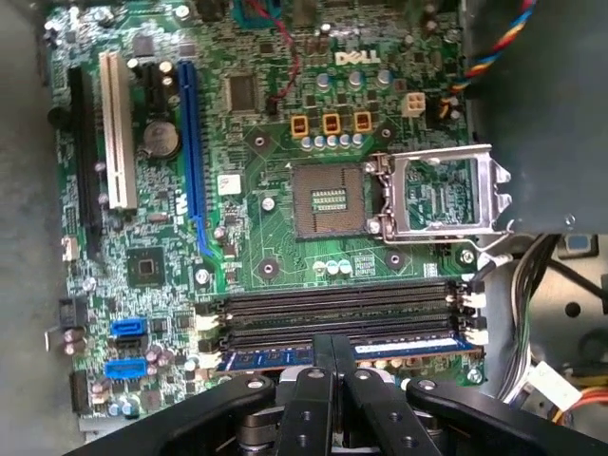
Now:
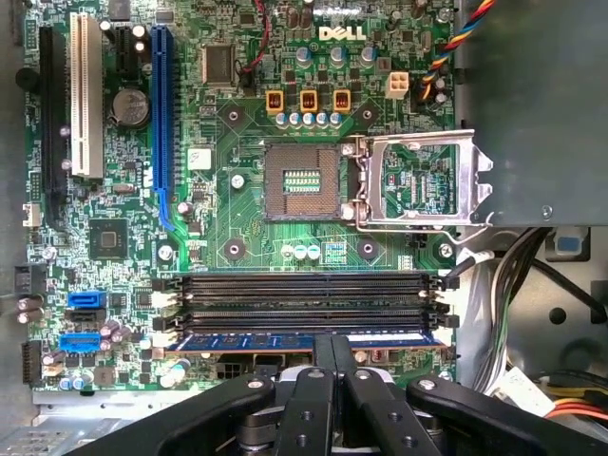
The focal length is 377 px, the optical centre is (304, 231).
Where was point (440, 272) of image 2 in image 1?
[463, 277]
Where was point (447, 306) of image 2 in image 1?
[474, 309]
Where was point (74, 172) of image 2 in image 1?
[112, 205]
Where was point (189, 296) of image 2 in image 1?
[229, 317]
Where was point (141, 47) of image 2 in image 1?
[168, 81]
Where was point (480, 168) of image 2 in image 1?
[498, 180]
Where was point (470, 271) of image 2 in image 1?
[491, 274]
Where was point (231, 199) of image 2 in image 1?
[262, 221]
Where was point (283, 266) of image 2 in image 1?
[316, 281]
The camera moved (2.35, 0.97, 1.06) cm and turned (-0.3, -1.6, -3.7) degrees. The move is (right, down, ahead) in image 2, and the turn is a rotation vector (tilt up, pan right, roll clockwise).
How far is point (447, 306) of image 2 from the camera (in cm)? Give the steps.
Match in image 1: (474, 309)
Lens distortion: small
With the camera's turn undone = (474, 309) rotated by (0.3, 1.6, 3.7) degrees = (481, 319)
Shift in x = 481 − 447 = 34 px
Pixels from centre = 481 − 304 = 177 px
Depth = (focal length × move right − pixels from centre × move ahead) / shift = (377 × 2.35 − 177 × 1.06) / 34 = (885.95 − 187.62) / 34 = 698.33 / 34 = 20.5 cm
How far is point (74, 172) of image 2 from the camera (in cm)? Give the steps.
Match in image 1: (112, 205)
Lens distortion: small
With the camera's turn undone = (112, 205) rotated by (0.3, 1.6, 3.7) degrees = (127, 192)
Shift in x = 127 − 74 = 53 px
Pixels from centre = 127 − 304 = -177 px
Depth = (focal length × move right − pixels from centre × move ahead) / shift = (377 × 2.35 − (-177) × 1.06) / 53 = (885.95 − (-187.62)) / 53 = 1073.57 / 53 = 20.3 cm
